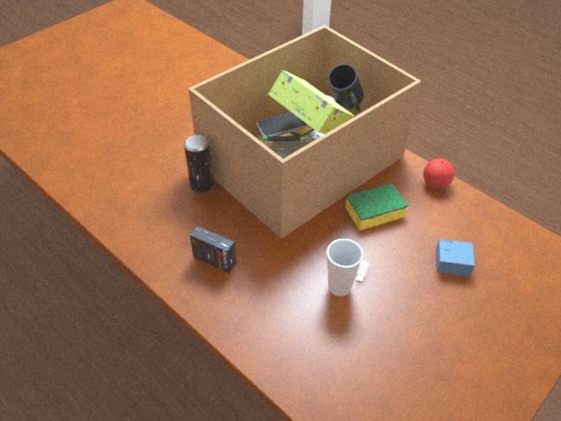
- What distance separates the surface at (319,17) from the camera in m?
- 2.52m
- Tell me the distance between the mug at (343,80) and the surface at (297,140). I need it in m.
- 0.18m
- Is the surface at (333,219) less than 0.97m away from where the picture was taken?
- no
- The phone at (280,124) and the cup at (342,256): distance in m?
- 0.40m
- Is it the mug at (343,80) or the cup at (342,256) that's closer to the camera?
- the cup
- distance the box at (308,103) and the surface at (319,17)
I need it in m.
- 1.47m
